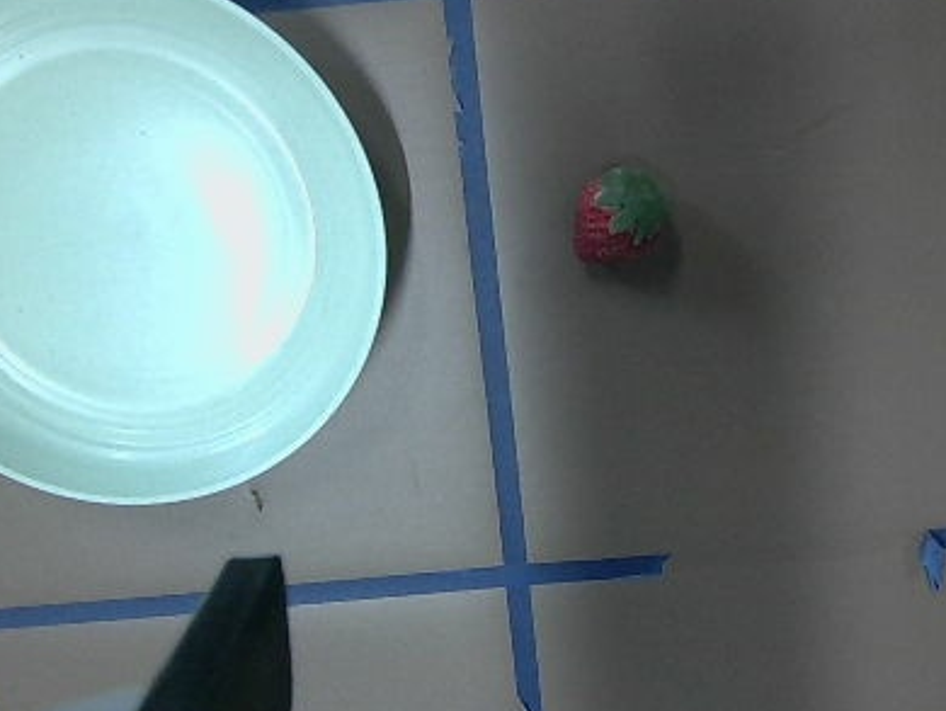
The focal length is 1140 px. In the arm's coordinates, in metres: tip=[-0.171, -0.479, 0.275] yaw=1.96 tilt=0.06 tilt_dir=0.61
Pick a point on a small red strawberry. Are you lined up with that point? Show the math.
Small red strawberry: pixel (624, 209)
Going straight down, the gripper lands at: (582, 234)
Error right in the image ≈ 0.015 m
Error up in the image ≈ 0.009 m
Image right, in the arm's axes = (cos(yaw), sin(yaw)) = (cos(1.96), sin(1.96)) = (-0.379, 0.925)
Image up, in the arm's axes = (-sin(yaw), cos(yaw)) = (-0.925, -0.379)
Move = error right × image right + error up × image up = 0.015 × (-0.379, 0.925) + 0.009 × (-0.925, -0.379) = (-0.014, 0.010) m
New position = tip + move = (-0.171, -0.479) + (-0.014, 0.010) = (-0.185, -0.469) m
Length of the move = √((-0.014)² + 0.010²) = 0.017 m
Lined up (within 0.02 m)? 0.017 < 0.02, so yes
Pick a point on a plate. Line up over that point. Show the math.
Plate: pixel (105, 222)
Going straight down, the gripper lands at: (582, 234)
Error right in the image ≈ -0.173 m
Error up in the image ≈ 0.004 m
Image right, in the arm's axes = (cos(yaw), sin(yaw)) = (cos(1.96), sin(1.96)) = (-0.379, 0.925)
Image up, in the arm's axes = (-sin(yaw), cos(yaw)) = (-0.925, -0.379)
Move = error right × image right + error up × image up = -0.173 × (-0.379, 0.925) + 0.004 × (-0.925, -0.379) = (0.062, -0.162) m
New position = tip + move = (-0.171, -0.479) + (0.062, -0.162) = (-0.109, -0.641) m
Length of the move = √(0.062² + (-0.162)²) = 0.173 m
Lined up before the move (within 0.02 m)? 0.173 ≥ 0.02, so no
